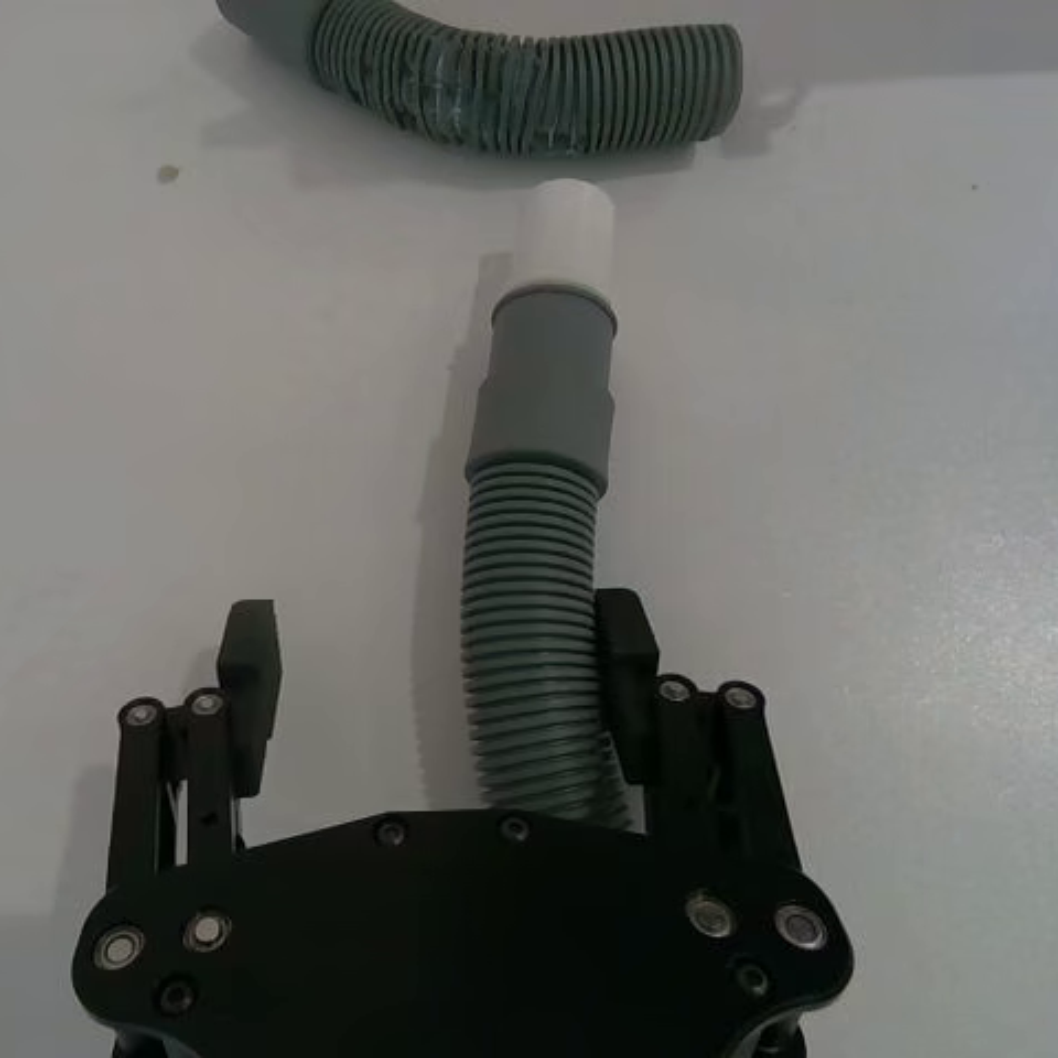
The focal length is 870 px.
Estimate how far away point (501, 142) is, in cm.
23.3
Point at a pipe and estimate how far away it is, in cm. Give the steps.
Pixel: (536, 98)
Endpoints: (298, 66), (740, 99)
Apparent size = √((740 - 298)² + (99 - 66)²) = 443 px
True size ≈ 12.1 cm
Depth = focal length · true size / apparent size = 870 · 12.1 / 443 = 23.8 cm
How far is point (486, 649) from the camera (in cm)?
16.0
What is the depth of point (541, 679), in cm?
15.7
